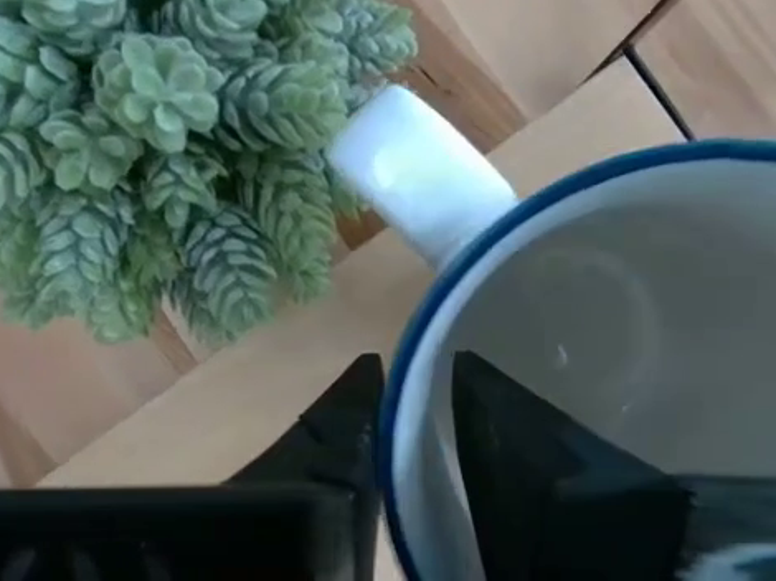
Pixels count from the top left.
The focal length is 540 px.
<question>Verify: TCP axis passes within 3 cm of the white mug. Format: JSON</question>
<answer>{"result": false}</answer>
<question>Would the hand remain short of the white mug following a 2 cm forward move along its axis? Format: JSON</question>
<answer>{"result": true}</answer>
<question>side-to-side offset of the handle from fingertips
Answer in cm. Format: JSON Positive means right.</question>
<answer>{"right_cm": -0.5}</answer>
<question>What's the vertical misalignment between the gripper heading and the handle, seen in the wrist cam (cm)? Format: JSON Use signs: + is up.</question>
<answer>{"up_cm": 4.4}</answer>
